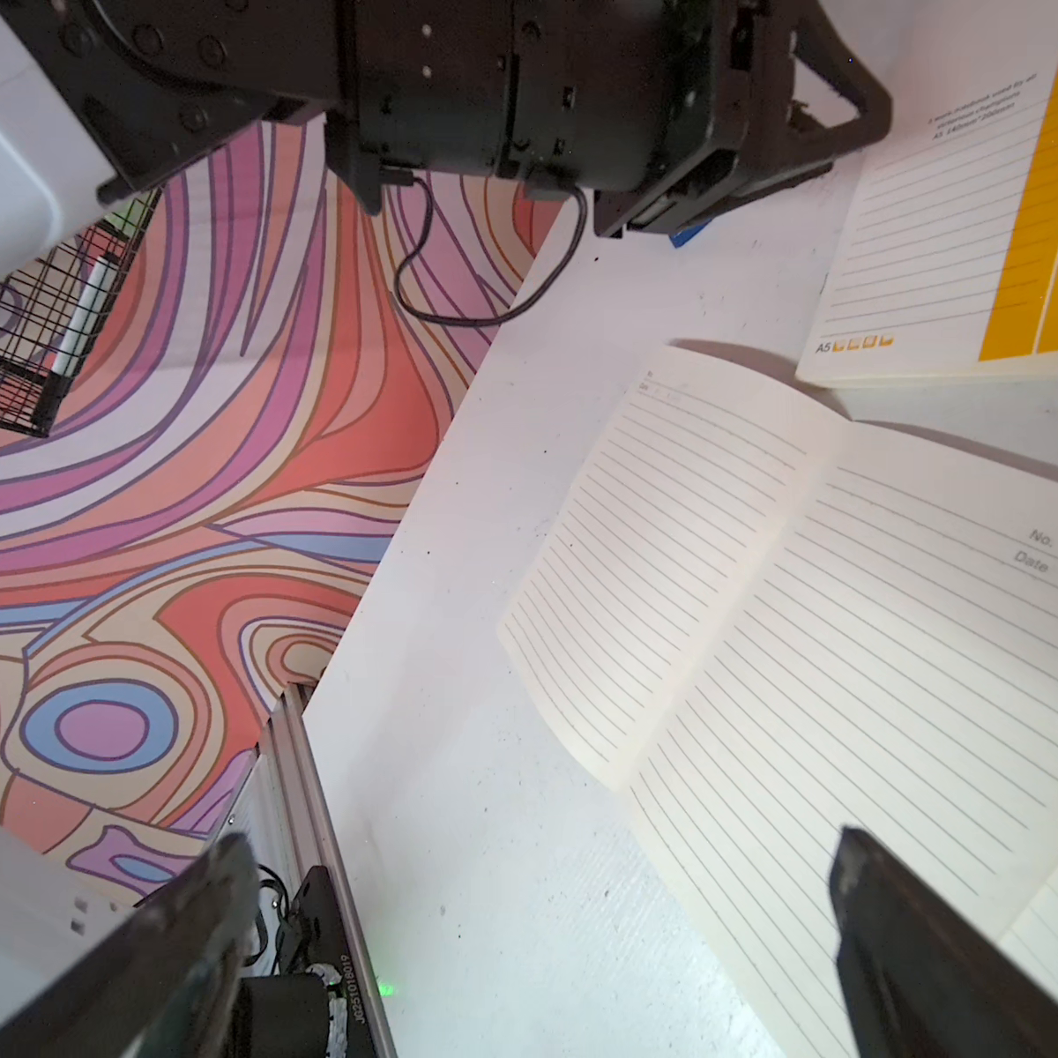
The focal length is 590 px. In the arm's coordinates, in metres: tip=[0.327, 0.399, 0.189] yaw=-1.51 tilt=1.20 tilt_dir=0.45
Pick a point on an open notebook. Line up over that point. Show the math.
Open notebook: pixel (875, 622)
Spot straight below the gripper: (905, 909)
Offset right in the image ≈ 0.018 m (measured in the arm's xy plane; from this camera angle, the point appears left of the landing spot)
Offset up in the image ≈ 0.092 m
Image right, in the arm's axes = (cos(yaw), sin(yaw)) = (cos(-1.51), sin(-1.51)) = (0.061, -0.998)
Image up, in the arm's axes = (-sin(yaw), cos(yaw)) = (0.998, 0.061)
Move = offset right × image right + offset up × image up = 0.018 × (0.061, -0.998) + 0.092 × (0.998, 0.061) = (0.093, -0.012) m
Target = tip + move = (0.327, 0.399) + (0.093, -0.012) = (0.420, 0.387) m
Distance to move = √(0.093² + (-0.012)²) = 0.094 m
Lined up to begin with (within 0.02 m)? 0.094 ≥ 0.02, so no
